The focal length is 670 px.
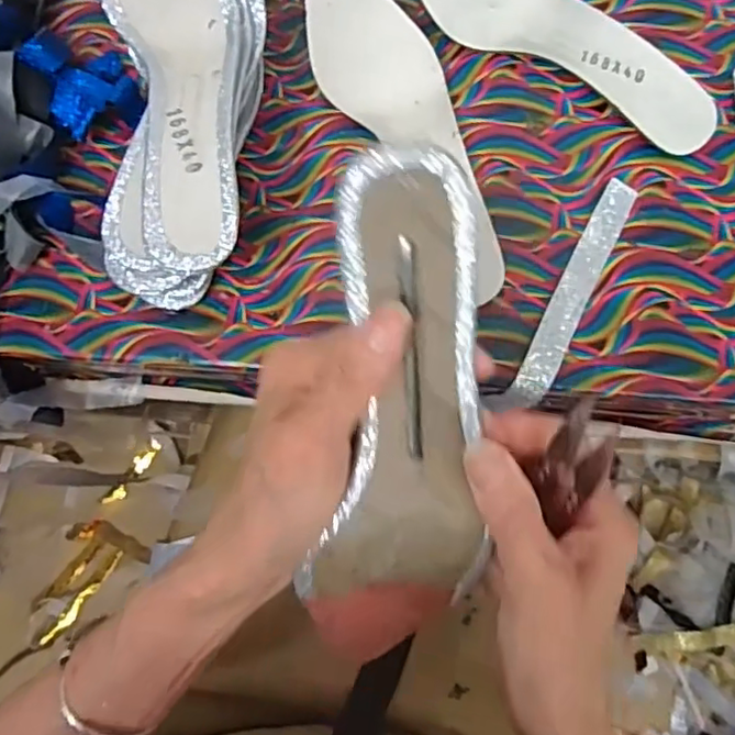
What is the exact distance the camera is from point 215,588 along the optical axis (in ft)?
0.893

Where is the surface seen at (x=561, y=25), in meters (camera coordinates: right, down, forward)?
(0.134, -0.235, 0.426)

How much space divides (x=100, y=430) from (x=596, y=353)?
2.261 ft

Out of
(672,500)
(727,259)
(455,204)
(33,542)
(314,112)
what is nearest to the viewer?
(455,204)

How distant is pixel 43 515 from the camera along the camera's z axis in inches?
46.05

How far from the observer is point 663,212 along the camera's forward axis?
41.2 centimetres

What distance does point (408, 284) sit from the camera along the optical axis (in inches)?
10.38

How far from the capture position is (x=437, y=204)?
0.253 metres

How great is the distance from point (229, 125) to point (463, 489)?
24.7cm

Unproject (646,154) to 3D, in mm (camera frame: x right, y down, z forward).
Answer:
(183, -141, 416)

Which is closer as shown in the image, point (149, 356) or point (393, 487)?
point (393, 487)

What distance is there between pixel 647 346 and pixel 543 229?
97 mm

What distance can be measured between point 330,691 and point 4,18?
502 mm

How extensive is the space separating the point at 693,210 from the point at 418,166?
251mm

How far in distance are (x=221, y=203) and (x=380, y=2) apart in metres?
0.181

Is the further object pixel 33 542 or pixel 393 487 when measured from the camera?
pixel 33 542

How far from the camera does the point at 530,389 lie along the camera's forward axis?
1.320 ft

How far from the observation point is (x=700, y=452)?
917 millimetres

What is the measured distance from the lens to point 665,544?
0.996m

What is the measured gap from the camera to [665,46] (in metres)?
0.434

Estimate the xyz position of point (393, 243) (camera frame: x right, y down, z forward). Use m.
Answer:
(0.011, -0.050, 0.258)

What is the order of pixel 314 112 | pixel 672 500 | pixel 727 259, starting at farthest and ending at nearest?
pixel 672 500, pixel 314 112, pixel 727 259
